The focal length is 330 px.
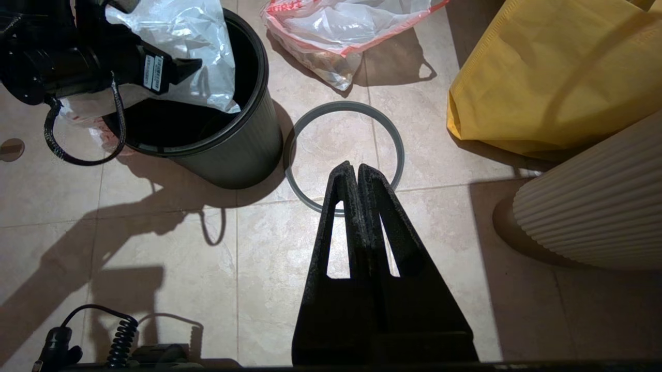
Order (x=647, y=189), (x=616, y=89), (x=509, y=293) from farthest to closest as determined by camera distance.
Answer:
(x=509, y=293), (x=616, y=89), (x=647, y=189)

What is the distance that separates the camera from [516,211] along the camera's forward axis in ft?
1.874

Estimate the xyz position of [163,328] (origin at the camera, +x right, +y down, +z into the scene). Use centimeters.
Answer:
(-31.8, 26.9, 64.1)

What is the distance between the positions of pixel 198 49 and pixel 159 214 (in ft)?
1.311

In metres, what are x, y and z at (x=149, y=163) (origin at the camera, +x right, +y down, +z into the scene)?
(-0.396, -0.054, 0.738)

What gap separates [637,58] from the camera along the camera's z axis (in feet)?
1.281

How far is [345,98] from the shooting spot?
74.4 centimetres

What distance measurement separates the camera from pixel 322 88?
2.486 ft

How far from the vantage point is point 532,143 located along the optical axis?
1.967ft

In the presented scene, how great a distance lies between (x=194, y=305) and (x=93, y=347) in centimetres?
20.5

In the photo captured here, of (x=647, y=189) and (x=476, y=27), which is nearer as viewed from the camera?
(x=647, y=189)

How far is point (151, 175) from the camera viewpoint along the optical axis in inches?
28.69

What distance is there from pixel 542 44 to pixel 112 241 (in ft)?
2.757

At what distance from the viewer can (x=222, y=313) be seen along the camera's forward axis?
2.106ft

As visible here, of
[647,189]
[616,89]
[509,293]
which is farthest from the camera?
[509,293]

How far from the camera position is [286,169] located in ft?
2.332

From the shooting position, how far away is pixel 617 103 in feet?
1.455

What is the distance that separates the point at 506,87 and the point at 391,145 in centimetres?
24.0

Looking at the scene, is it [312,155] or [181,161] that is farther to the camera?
[312,155]

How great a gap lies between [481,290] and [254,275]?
17.15 inches

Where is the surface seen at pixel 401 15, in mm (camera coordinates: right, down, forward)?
(122, -298, 579)

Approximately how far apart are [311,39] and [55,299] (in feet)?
2.397
